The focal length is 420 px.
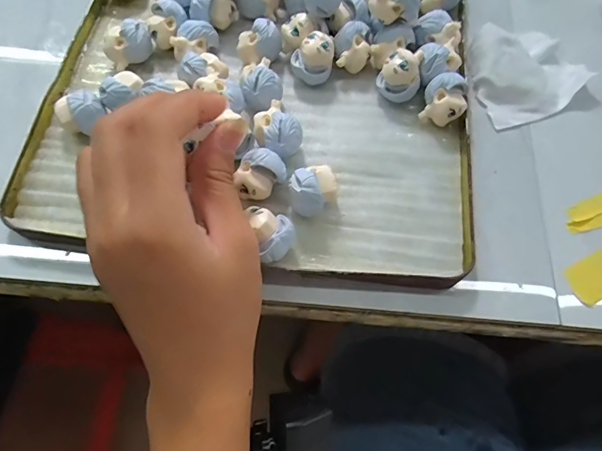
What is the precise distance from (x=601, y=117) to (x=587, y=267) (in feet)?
0.334

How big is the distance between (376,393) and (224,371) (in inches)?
8.80

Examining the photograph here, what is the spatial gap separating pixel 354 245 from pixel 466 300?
61 millimetres

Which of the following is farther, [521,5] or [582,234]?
[521,5]

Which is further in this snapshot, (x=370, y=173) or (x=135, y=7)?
(x=135, y=7)

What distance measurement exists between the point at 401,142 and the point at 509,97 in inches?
2.93

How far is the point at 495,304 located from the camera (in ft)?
0.680

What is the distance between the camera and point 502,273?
214 mm

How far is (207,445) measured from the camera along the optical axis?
172 millimetres

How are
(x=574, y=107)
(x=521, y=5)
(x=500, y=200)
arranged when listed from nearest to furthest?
(x=500, y=200), (x=574, y=107), (x=521, y=5)

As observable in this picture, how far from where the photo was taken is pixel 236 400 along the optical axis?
182mm

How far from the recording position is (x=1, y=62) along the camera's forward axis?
0.261 meters

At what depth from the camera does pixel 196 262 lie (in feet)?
0.518

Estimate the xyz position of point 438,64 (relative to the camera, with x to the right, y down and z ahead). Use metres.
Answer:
(0.077, -0.091, 0.236)

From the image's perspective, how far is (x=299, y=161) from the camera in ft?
0.759

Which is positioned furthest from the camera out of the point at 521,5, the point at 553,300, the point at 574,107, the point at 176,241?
the point at 521,5

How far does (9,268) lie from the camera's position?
0.690 feet

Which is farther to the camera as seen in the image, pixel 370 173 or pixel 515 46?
pixel 515 46

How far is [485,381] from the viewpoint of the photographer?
37.5 cm

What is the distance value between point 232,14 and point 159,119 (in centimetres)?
14.2

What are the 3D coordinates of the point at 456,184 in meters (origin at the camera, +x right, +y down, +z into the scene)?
(0.085, -0.022, 0.230)

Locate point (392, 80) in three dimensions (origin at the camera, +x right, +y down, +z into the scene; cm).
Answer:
(5.1, -8.1, 23.4)

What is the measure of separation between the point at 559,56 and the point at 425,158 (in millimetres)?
119
